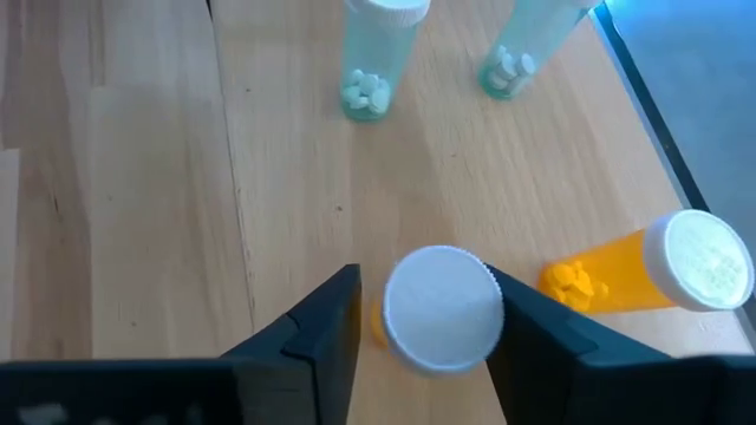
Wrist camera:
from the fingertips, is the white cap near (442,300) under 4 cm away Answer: Yes.
